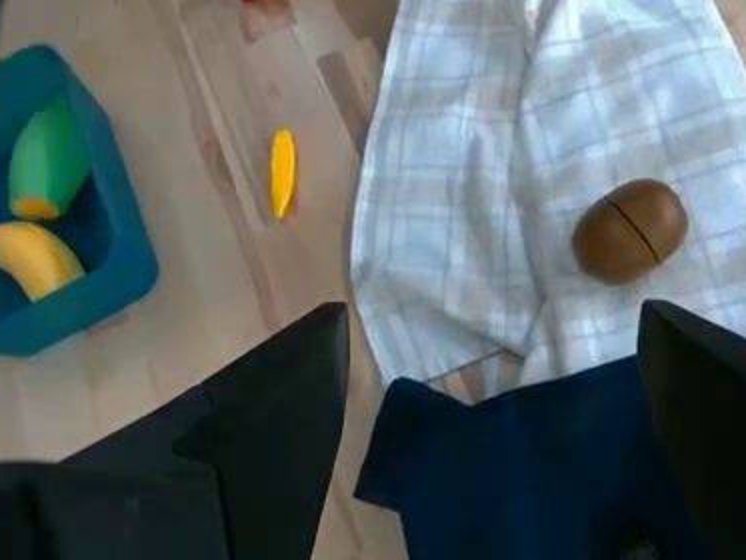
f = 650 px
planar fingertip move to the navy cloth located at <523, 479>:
30 millimetres to the right, 182 millimetres down
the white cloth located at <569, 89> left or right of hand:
Right
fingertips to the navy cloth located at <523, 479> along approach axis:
161 millimetres
